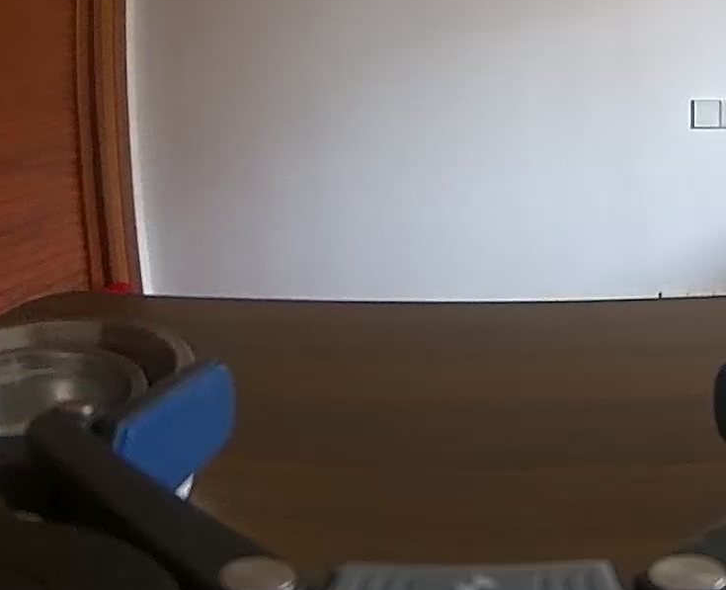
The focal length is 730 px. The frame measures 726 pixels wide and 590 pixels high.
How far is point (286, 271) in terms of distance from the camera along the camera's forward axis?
2321 mm

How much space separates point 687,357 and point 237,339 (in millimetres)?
302

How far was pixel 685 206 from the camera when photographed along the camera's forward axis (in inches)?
74.74

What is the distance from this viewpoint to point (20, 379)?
0.33 metres

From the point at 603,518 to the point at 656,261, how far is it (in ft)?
6.09

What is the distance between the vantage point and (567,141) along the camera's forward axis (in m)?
1.95

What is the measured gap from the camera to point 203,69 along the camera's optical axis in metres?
2.21

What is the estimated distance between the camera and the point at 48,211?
4.078ft

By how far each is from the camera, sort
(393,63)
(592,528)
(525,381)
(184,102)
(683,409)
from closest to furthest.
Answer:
(592,528) < (683,409) < (525,381) < (393,63) < (184,102)

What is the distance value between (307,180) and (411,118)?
38.1cm

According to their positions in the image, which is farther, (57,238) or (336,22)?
(336,22)

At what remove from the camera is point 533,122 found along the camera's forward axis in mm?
1961

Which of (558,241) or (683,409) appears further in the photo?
(558,241)

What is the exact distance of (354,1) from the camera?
200.9cm

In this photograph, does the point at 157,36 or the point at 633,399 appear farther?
the point at 157,36

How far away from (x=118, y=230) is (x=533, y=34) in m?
1.23

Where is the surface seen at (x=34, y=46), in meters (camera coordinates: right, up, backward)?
(-0.601, 0.409, -1.141)

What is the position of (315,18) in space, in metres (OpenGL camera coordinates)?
(-0.158, 0.815, -2.057)

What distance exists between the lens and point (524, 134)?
1.98m

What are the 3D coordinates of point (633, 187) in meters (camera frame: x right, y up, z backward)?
(0.760, 0.296, -1.929)

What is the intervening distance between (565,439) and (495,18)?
1793 millimetres

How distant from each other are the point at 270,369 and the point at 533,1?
172.8 cm

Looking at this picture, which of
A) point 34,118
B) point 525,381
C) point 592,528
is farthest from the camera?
point 34,118
